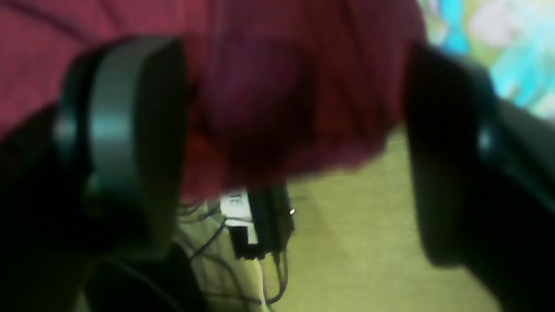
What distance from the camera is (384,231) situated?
39.70 inches

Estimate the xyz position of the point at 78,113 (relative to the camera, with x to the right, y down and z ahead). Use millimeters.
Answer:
(-30, -7, 79)

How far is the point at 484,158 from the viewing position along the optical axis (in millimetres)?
76

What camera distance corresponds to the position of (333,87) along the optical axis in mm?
129

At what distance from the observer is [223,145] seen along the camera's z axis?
140 millimetres

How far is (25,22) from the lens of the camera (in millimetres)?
139

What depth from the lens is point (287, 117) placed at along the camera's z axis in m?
0.133

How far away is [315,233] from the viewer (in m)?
1.050

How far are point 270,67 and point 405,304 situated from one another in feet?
3.348

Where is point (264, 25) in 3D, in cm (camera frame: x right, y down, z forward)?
(-0.3, -3.3, 12.8)

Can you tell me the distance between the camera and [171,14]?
0.130 meters

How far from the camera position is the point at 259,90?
0.131 meters

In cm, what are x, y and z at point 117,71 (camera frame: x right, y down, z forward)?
(-2.5, -1.3, 8.0)
